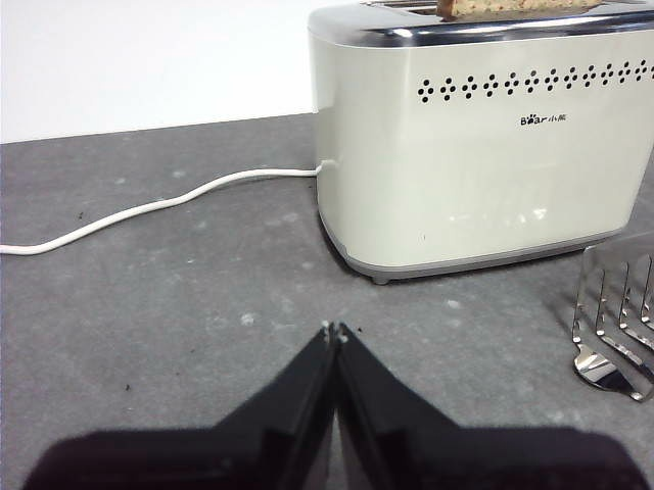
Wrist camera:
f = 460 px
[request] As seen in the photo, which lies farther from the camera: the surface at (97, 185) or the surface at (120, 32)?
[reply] surface at (120, 32)
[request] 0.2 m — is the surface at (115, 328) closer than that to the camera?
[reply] No.
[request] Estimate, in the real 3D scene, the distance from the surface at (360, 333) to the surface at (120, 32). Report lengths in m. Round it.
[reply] 0.56
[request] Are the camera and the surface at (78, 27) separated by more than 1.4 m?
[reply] No.
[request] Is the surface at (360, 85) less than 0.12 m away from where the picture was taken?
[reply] No.
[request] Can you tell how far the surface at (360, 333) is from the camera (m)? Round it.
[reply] 0.31
